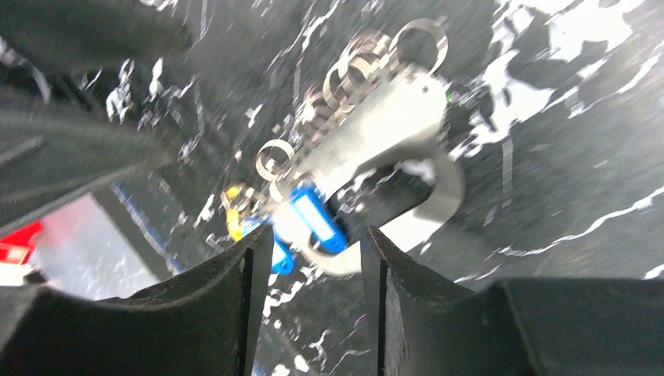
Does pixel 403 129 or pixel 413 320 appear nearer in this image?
pixel 413 320

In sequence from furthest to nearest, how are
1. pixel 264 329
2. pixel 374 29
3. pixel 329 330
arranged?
1. pixel 264 329
2. pixel 329 330
3. pixel 374 29

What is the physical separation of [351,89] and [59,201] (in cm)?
13.4

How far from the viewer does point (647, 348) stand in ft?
0.099

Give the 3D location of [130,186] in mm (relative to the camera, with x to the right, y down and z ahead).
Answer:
(-206, -5, 343)

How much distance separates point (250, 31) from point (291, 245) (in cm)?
14.0

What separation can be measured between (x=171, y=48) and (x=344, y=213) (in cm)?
12.4

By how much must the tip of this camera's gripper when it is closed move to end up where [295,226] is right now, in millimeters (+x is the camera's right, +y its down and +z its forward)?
(-17, 6, 81)

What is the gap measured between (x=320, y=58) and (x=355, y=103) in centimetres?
3.1

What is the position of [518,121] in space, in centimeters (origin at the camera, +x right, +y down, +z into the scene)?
(7.8, -2.9, 14.2)

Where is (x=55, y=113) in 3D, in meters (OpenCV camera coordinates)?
(-0.080, -0.023, 0.097)

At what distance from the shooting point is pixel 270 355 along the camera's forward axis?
0.305 m

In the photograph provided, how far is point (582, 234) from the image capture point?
0.468 feet

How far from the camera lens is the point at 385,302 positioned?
92 mm

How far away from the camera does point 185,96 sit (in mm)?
251

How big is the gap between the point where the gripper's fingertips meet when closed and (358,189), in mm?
55

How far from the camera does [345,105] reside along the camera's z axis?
0.183 metres

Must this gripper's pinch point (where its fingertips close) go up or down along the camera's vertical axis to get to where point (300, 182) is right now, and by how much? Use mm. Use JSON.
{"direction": "up", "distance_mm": 23}

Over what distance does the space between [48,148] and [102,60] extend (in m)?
0.068

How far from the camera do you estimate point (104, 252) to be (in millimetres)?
436

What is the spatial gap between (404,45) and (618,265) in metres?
0.131

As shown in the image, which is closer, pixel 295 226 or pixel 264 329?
pixel 295 226

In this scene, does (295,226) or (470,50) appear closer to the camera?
(470,50)

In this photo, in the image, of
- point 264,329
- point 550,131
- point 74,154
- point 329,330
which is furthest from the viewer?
point 264,329

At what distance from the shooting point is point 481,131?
0.151 meters

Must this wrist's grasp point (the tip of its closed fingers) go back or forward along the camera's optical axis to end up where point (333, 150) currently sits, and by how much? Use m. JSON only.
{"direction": "forward", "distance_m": 0.046}

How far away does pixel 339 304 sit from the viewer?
23.5cm
